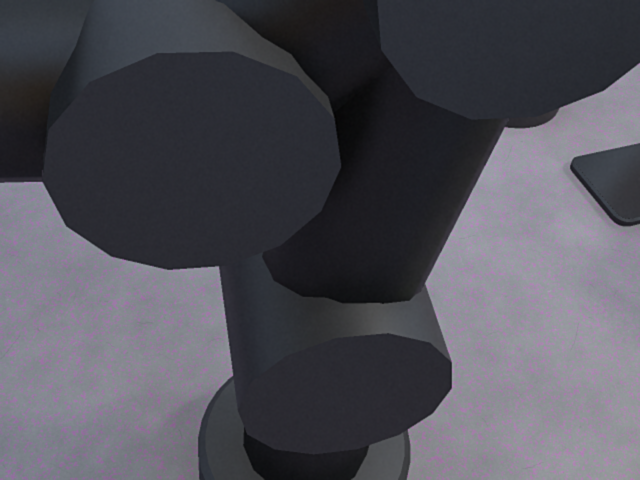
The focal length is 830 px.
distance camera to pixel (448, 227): 30.1 centimetres
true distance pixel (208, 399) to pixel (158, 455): 4.5 centimetres
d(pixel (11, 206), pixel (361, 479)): 32.3 centimetres
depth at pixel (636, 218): 62.9 centimetres
